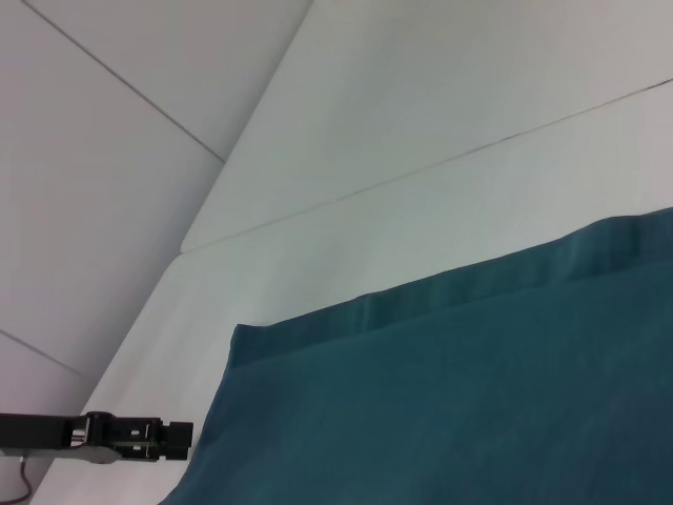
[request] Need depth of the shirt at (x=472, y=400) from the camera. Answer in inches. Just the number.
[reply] 13.8
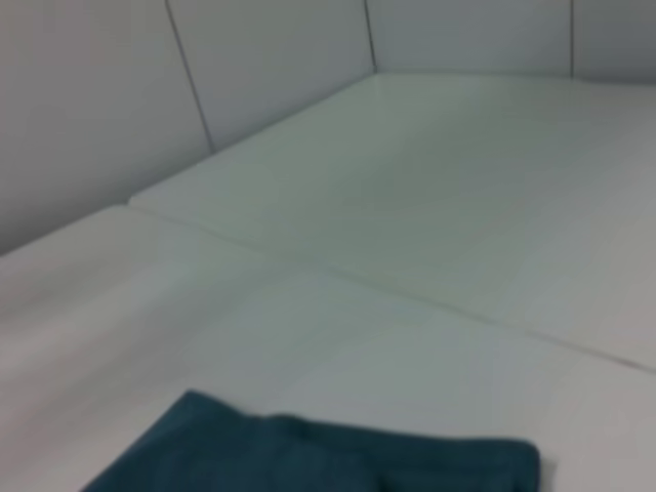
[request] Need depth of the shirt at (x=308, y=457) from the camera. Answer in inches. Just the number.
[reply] 15.6
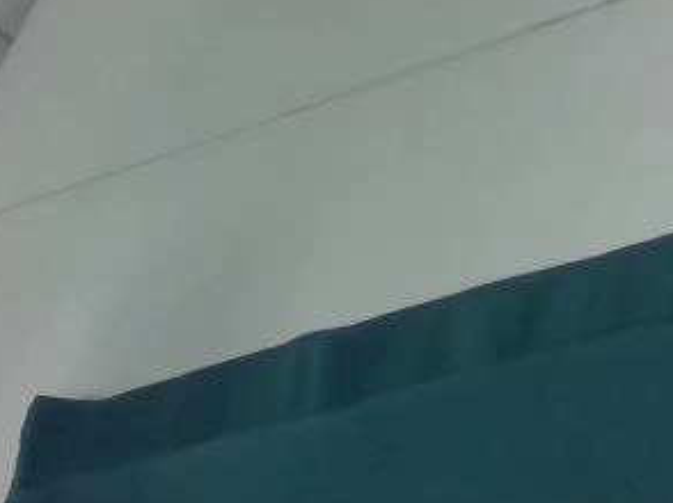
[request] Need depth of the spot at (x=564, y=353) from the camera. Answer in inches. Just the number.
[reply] 15.6
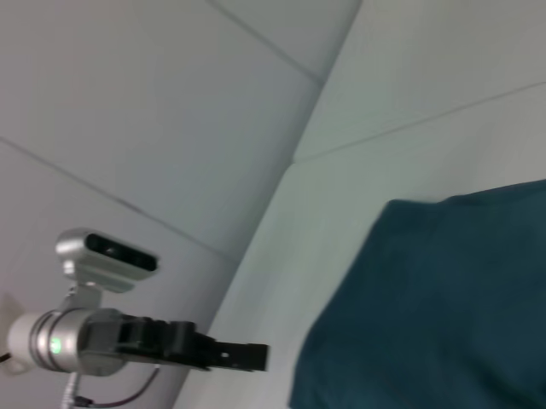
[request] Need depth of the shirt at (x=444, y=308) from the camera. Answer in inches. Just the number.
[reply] 16.7
